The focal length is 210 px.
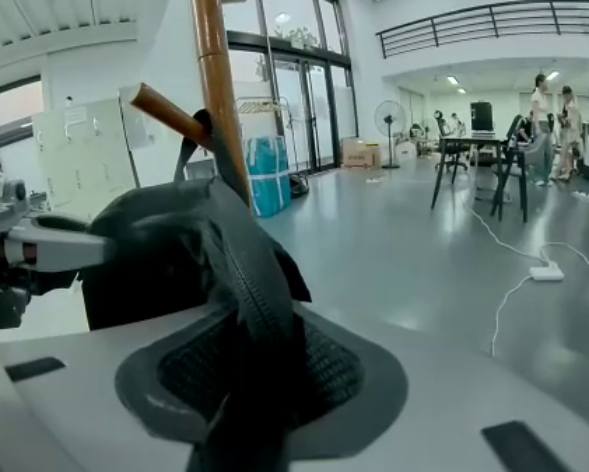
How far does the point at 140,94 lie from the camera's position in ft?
0.293

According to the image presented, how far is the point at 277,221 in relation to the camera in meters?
2.256

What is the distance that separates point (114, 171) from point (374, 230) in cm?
252.7

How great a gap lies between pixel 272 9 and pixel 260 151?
3.286 m

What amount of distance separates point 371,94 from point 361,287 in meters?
5.090

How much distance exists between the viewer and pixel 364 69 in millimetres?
4120

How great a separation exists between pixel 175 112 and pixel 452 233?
2.068m

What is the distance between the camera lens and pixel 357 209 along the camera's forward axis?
2362 millimetres

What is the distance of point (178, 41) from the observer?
170.2 cm

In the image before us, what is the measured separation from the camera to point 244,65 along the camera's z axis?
2566mm

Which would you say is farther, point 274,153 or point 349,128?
point 349,128

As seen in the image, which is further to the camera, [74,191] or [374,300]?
[74,191]

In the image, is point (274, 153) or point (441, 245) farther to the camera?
point (274, 153)

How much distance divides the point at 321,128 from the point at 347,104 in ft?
3.865

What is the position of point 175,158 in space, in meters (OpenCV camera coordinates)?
(-1.256, -0.794, 1.918)

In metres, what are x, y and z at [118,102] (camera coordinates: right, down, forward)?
(-1.686, -1.239, 1.357)

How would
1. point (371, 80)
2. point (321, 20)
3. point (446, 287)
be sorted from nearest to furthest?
point (446, 287) < point (321, 20) < point (371, 80)

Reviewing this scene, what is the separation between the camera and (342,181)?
11.608 ft

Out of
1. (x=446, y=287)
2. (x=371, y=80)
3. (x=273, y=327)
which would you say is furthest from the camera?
(x=371, y=80)

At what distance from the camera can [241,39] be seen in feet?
7.698

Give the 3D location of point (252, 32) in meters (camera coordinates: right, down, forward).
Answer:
(-0.592, -3.322, 2.483)

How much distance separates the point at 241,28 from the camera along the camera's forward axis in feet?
7.711

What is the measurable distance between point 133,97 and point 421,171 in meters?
4.435
